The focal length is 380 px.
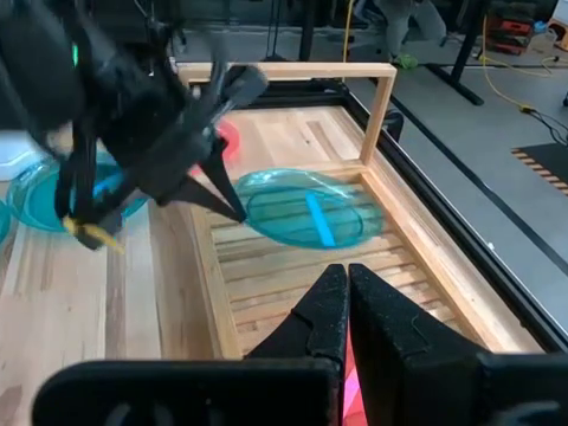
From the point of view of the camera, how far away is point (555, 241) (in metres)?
1.84

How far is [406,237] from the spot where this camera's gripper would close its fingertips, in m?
0.38

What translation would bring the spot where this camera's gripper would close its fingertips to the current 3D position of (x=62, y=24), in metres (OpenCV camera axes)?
(-0.129, -0.113, 0.091)

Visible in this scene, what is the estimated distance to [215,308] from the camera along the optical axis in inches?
14.53

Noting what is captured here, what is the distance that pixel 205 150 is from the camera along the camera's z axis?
28.3 cm

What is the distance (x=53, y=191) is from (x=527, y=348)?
0.56m

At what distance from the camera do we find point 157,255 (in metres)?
0.42

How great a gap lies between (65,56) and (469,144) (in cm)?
269.8

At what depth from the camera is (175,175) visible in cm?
28.7

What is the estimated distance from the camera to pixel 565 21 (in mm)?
4061

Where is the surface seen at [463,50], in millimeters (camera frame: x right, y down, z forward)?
(1519, -1378, 3148)

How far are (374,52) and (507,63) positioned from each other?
1.61 metres

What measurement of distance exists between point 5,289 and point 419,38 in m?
3.61

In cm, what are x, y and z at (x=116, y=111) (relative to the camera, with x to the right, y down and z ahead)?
(-11.1, -6.7, 26.5)

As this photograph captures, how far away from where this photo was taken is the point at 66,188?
0.927 ft

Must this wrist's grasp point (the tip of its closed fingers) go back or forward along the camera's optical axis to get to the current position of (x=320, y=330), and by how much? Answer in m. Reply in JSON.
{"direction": "back", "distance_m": 0.041}

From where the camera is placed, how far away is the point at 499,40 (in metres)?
3.94

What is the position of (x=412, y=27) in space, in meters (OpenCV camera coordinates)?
(1.121, -1.614, 3.276)

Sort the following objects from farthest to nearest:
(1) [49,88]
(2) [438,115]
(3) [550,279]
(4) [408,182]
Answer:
(2) [438,115]
(3) [550,279]
(4) [408,182]
(1) [49,88]

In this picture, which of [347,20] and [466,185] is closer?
[466,185]

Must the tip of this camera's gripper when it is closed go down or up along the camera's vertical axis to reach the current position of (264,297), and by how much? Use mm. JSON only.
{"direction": "down", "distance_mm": 67}

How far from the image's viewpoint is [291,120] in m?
0.68

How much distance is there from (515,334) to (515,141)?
2.68m

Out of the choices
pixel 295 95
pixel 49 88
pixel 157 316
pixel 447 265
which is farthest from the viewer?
pixel 295 95

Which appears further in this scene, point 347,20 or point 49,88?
point 347,20

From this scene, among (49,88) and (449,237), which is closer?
(49,88)

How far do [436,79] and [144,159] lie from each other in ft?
11.50
